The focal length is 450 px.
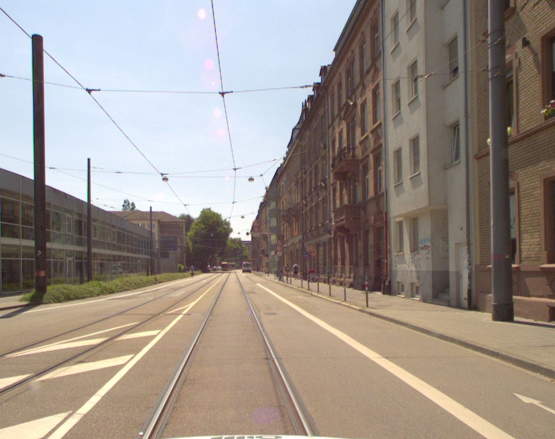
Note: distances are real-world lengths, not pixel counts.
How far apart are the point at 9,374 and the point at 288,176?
181 feet

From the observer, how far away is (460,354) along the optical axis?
785 cm

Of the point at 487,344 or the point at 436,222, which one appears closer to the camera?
the point at 487,344

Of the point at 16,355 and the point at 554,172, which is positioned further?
the point at 554,172

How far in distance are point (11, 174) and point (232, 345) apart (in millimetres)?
22979

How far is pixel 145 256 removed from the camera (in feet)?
207

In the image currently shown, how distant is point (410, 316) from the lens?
42.4 feet

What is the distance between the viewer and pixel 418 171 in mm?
17227

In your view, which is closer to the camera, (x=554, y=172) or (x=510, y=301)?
(x=554, y=172)

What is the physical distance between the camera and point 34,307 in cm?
1806

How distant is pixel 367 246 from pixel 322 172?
12877 mm

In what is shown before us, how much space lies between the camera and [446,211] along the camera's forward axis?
17.3 meters

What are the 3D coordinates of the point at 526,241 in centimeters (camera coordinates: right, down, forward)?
(619, 61, 1189)

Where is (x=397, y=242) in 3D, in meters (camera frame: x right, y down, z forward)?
(5.34, 1.12, 20.83)

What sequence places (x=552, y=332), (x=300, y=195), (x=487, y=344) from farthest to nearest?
1. (x=300, y=195)
2. (x=552, y=332)
3. (x=487, y=344)

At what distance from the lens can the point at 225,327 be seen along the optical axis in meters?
11.1

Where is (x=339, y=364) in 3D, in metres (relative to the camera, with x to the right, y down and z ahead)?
(0.94, 2.23, 6.86)

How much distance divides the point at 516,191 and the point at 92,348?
11.0m

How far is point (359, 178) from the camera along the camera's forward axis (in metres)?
26.8

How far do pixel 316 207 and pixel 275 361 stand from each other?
110 ft

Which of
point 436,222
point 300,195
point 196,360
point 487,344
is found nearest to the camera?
point 196,360

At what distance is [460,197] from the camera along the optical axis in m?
15.2

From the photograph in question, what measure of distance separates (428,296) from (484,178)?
531cm
